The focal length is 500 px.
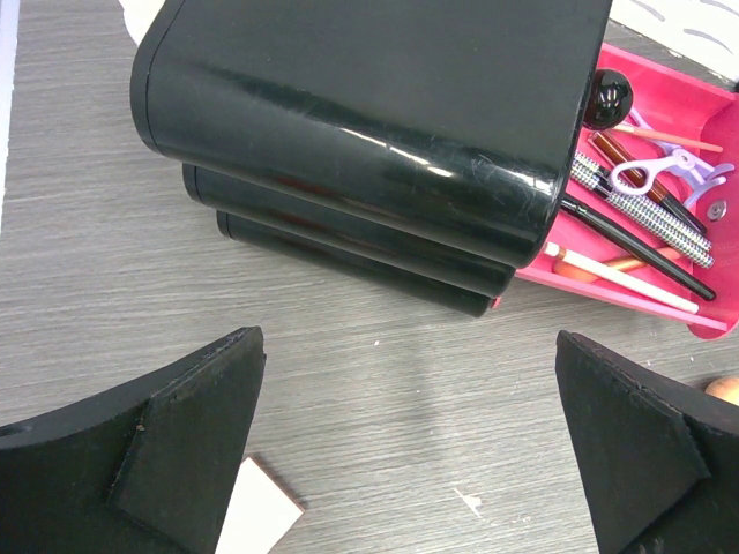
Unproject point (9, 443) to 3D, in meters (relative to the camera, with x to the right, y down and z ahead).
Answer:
(-0.045, 0.021, 0.066)

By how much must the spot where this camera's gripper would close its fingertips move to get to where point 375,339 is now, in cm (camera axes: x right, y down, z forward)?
(-0.6, 2.7, 21.7)

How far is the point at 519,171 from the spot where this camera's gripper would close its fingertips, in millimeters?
93

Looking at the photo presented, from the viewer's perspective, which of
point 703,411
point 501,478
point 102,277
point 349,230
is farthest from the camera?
point 102,277

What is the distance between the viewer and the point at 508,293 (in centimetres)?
37.3

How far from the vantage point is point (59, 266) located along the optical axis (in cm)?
38.9

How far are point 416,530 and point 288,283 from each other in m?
0.195

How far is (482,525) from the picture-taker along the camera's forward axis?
0.328 m

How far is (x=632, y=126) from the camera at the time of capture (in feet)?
1.075

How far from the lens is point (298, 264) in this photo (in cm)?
38.4

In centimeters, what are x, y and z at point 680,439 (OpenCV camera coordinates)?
(5.0, 2.6, 7.5)

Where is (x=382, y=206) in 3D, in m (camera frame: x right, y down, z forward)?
(0.006, -0.031, 0.218)

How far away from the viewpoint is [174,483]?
0.098m

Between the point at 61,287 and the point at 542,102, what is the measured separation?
356 millimetres

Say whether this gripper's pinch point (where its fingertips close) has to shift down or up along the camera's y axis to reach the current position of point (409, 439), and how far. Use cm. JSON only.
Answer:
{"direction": "down", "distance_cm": 9.4}

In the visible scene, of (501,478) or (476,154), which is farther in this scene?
(501,478)

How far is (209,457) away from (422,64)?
17.4 cm

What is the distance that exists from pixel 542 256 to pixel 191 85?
0.680ft

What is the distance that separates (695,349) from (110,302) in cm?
43.8

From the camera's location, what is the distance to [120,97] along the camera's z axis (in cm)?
42.9

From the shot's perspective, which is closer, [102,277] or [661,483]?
[661,483]

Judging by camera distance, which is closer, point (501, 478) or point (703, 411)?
point (703, 411)

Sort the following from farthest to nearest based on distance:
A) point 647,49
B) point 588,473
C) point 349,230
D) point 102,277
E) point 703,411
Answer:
point 647,49 > point 102,277 > point 349,230 > point 588,473 > point 703,411

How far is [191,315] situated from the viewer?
0.375 metres

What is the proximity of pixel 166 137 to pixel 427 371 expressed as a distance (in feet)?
0.740

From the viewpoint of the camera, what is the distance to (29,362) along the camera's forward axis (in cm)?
36.9

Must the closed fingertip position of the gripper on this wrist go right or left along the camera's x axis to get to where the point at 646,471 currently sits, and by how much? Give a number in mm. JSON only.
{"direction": "right", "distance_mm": 39}
